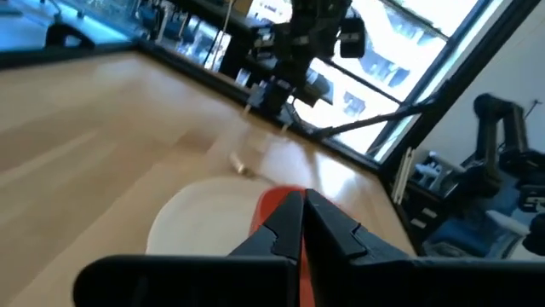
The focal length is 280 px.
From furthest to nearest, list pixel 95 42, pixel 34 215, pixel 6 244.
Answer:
pixel 95 42, pixel 34 215, pixel 6 244

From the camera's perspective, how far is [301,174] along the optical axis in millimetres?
564

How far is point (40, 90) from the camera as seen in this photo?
0.387 metres

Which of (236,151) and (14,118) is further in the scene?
(236,151)

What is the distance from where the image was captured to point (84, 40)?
53.1 centimetres

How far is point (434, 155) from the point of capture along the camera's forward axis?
2055mm

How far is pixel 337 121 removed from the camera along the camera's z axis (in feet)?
2.532

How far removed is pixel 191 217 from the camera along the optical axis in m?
0.321

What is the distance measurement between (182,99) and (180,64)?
0.618 feet

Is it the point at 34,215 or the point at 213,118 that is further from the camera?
the point at 213,118

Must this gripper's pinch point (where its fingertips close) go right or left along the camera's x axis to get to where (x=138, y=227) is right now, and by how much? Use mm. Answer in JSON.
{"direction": "left", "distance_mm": 151}

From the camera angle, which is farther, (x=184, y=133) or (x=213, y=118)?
(x=213, y=118)

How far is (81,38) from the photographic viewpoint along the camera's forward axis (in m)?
0.528

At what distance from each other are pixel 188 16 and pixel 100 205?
98.3 cm

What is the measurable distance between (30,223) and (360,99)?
11.606ft

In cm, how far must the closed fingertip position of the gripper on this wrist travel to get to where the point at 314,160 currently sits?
55.3

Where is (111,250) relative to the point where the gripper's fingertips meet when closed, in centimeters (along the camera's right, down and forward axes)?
(-15.9, 6.7, 14.0)

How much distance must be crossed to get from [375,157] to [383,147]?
37 millimetres

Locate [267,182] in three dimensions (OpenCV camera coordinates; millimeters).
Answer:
(-12, 44, 477)

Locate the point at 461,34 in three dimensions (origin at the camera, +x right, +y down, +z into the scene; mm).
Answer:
(2103, -1377, 3081)

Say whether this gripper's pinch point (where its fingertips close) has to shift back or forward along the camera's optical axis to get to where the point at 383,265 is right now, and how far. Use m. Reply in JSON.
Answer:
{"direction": "back", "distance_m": 0.066}

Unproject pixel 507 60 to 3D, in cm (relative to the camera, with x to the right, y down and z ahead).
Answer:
(217.8, -89.6, 255.9)

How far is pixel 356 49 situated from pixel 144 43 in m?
0.547

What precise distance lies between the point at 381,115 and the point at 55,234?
0.710m

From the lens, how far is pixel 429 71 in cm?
328.3

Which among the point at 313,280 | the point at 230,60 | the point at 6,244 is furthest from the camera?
the point at 230,60

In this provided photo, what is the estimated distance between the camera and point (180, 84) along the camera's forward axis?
647mm
